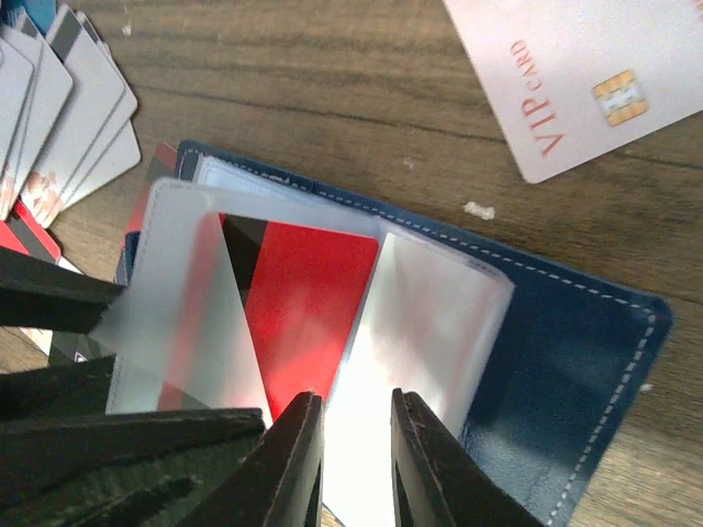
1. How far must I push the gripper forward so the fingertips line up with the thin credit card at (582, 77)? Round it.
About 2 in.
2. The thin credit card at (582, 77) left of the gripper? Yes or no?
No.
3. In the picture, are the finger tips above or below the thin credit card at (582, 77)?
Below.
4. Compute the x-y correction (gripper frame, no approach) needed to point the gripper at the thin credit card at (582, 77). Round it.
2 in right and 3 in up.
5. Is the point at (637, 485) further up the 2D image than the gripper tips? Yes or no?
No.
